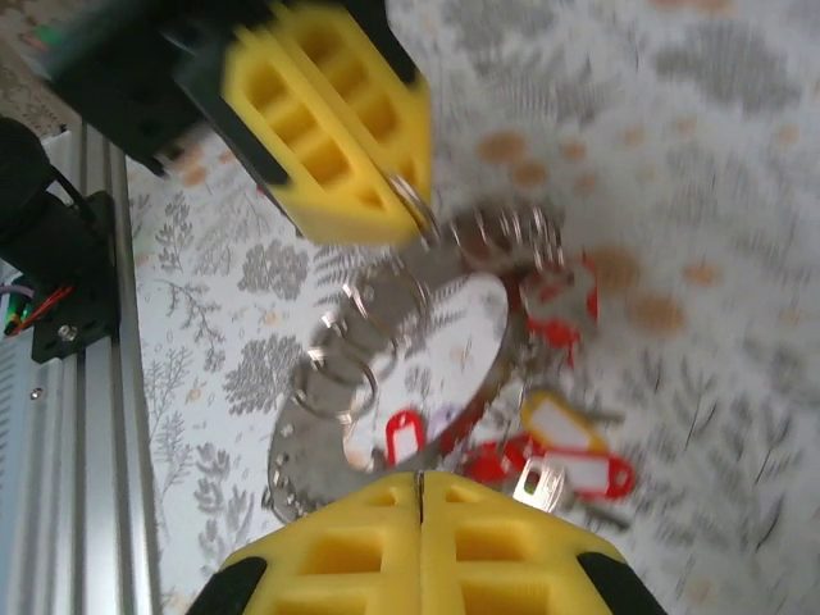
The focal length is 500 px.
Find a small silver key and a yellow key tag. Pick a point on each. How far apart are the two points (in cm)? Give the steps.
Small silver key: at (545, 490), depth ≈ 24.5 cm
Yellow key tag: at (551, 419), depth ≈ 26.4 cm
Gap in the image plane ≈ 3.2 cm
Depth gap = 26.4 - 24.5 = 1.9 cm
Distance = √(gap in the image plane² + depth gap²) = √(3.2² + 1.9²) = 3.7 cm
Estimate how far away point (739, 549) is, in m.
0.213
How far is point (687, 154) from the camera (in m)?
0.346
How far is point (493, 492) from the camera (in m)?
0.080
